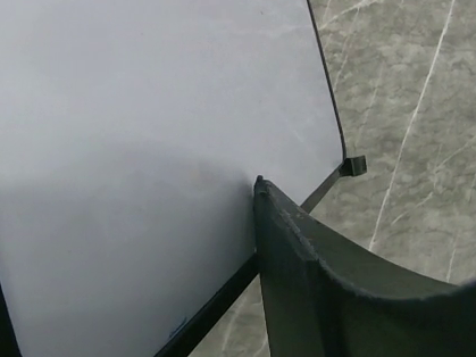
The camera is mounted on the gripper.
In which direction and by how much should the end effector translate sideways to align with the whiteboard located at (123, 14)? 1.5 centimeters left
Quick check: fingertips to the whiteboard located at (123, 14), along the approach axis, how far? 2.5 centimeters
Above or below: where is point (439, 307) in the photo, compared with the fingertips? below
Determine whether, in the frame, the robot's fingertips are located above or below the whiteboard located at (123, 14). below
